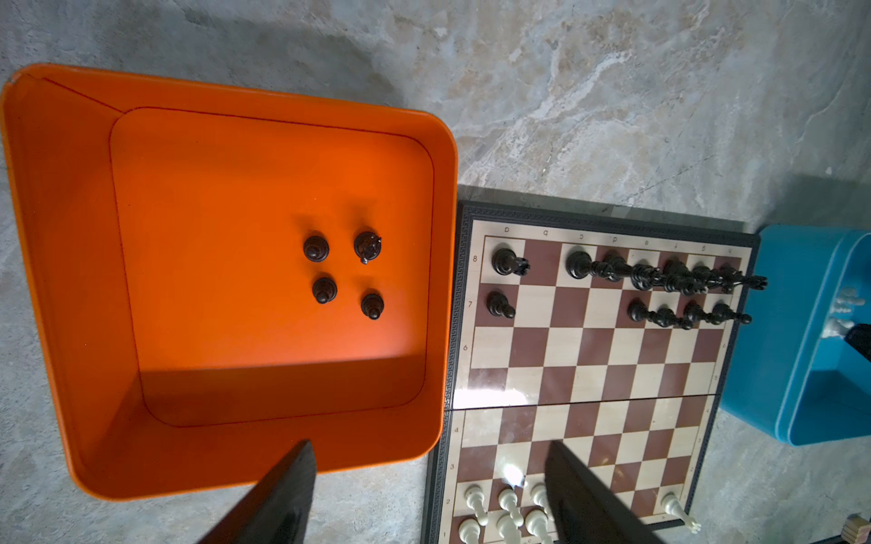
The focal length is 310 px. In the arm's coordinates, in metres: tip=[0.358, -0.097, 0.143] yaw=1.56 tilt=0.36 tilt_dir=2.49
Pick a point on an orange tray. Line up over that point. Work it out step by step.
Orange tray: pixel (70, 282)
Going straight down, the gripper lands at: (386, 321)
Offset right in the image: about -0.149 m
Offset up in the image: about 0.040 m
Image right, in the arm's axes = (cos(yaw), sin(yaw)) = (cos(1.56), sin(1.56)) = (0.011, 1.000)
Image up, in the arm's axes = (-sin(yaw), cos(yaw)) = (-1.000, 0.011)
Move = offset right * image right + offset up * image up = -0.149 * (0.011, 1.000) + 0.040 * (-1.000, 0.011) = (-0.042, -0.149) m
Target = tip + move = (0.358, -0.097) + (-0.042, -0.149) = (0.316, -0.246) m
Distance to move = sqrt((-0.042)^2 + (-0.149)^2) = 0.155 m
Lined up before the move (within 0.02 m)? 0.155 >= 0.02, so no
